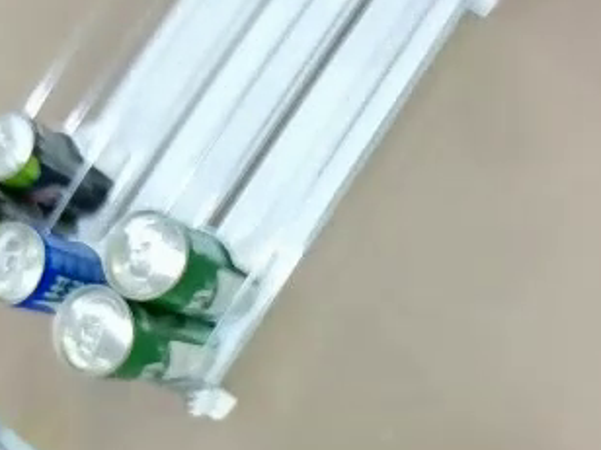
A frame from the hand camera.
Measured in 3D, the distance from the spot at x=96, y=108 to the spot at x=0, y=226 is 20.1 centimetres.
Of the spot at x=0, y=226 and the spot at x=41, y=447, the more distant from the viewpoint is the spot at x=41, y=447.
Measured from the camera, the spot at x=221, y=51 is 55.6 centimetres away.
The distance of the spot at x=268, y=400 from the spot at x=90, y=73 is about 32.3 centimetres.
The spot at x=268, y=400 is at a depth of 48.6 centimetres.
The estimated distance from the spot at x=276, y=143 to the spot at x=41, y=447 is 30.4 centimetres.
